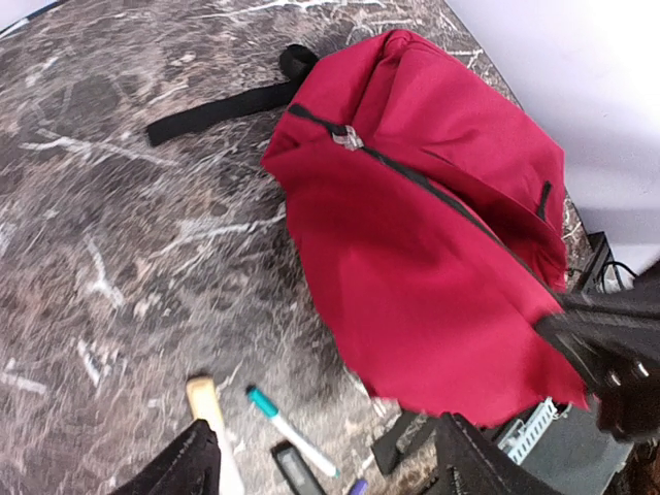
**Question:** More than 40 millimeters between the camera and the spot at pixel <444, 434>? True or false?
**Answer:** True.

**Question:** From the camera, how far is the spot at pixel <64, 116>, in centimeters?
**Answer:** 26.6 centimeters.

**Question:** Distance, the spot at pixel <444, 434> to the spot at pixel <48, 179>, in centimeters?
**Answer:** 35.1 centimeters.

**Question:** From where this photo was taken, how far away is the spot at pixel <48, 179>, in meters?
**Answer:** 0.255 meters.

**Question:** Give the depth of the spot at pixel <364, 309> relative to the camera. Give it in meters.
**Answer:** 0.193 meters.

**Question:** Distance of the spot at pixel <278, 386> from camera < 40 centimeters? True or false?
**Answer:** True.

